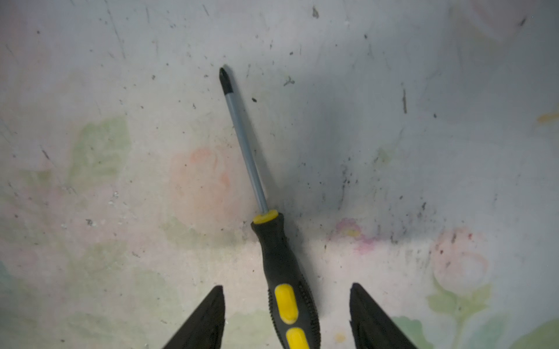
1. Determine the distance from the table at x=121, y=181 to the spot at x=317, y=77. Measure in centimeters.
About 12.4 centimeters, straight-line.
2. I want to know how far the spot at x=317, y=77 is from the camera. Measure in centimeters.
Depth: 10.1 centimeters.
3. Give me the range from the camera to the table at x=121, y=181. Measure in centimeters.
Looks like 11.4 centimeters.
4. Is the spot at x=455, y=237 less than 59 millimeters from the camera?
nope
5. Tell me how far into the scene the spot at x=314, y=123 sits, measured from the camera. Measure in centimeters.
Depth: 10.5 centimeters.
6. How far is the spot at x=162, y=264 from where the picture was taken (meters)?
0.123 meters from the camera.
